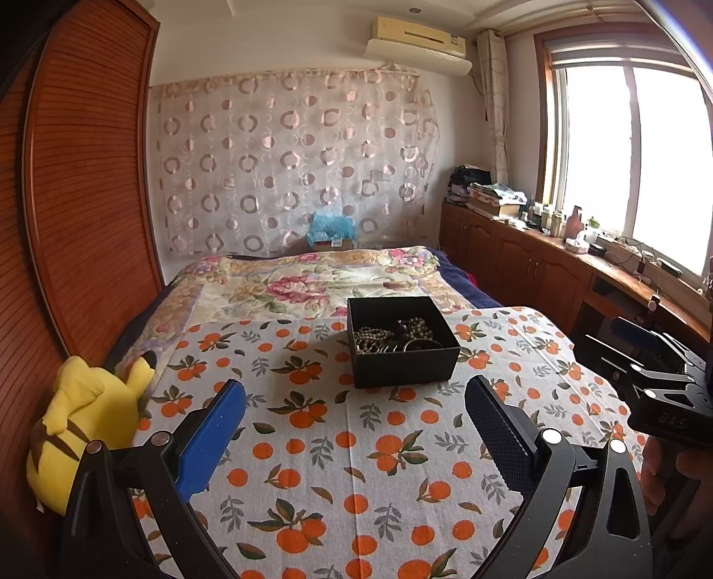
In this picture, how far from the camera is the point at (x=413, y=82)? I need it in m.
1.655 metres
distance from camera to the point at (x=407, y=519)? I need it in m.
0.182 metres
between the point at (x=158, y=181) and the point at (x=388, y=427) which is further from camera
The point at (x=158, y=181)
How far is the point at (x=437, y=363) from where the picture was taken? I need it in m.
0.315 metres
Say whether the point at (x=456, y=304) is located less than 0.7 metres from the camera that shot this. (yes/no)
No
What's the distance from my viewpoint to the point at (x=290, y=496)? I need it in m.
0.199 metres
